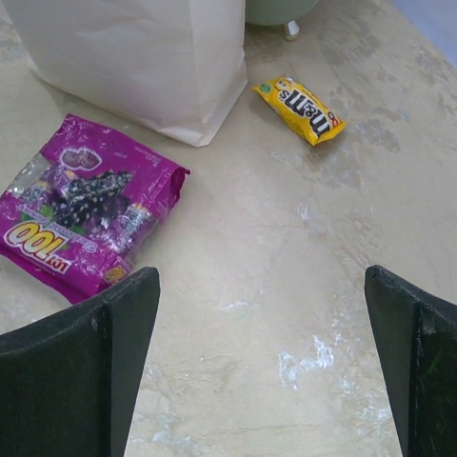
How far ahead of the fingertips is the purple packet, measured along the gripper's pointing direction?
approx. 0.149 meters

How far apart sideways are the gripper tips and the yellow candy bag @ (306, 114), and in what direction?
right by 0.053 meters

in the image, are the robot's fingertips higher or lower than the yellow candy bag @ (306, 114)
lower

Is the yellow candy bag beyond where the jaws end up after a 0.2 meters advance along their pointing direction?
yes

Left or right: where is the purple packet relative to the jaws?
left

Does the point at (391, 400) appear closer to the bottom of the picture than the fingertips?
yes

